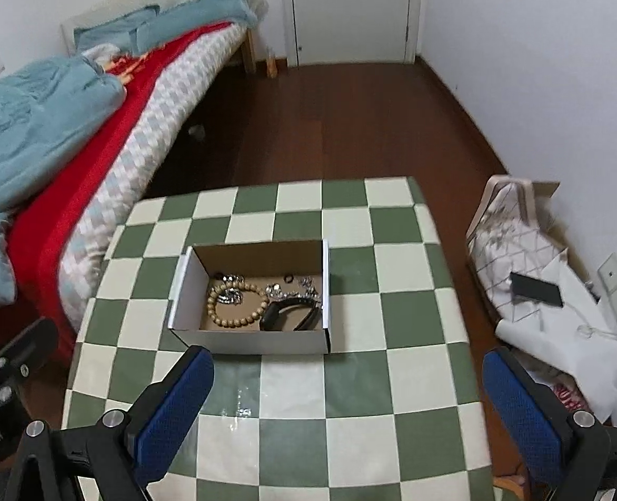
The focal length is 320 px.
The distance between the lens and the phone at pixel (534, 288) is 623 millimeters.
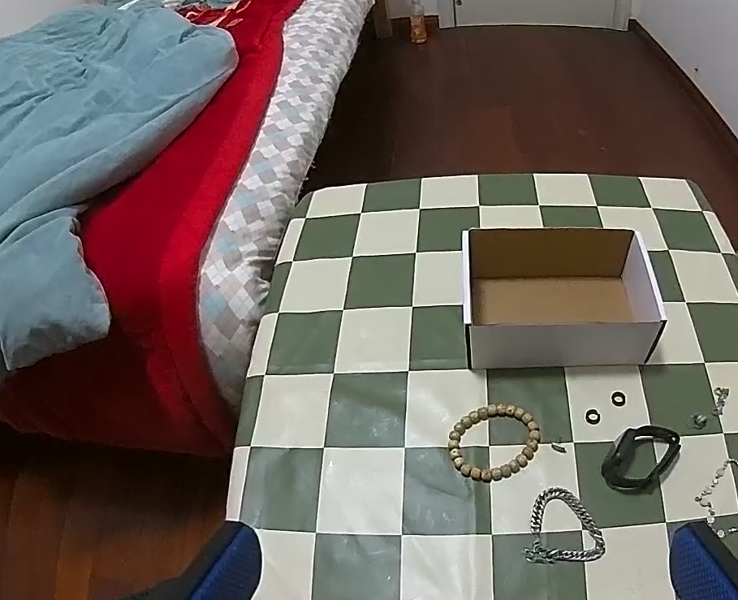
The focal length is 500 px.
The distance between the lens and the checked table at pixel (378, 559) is 359 millimeters.
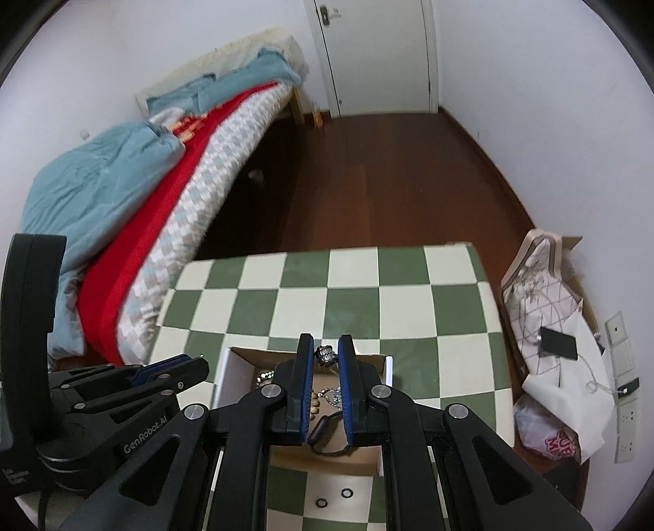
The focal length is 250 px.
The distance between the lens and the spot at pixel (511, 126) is 759 millimeters.
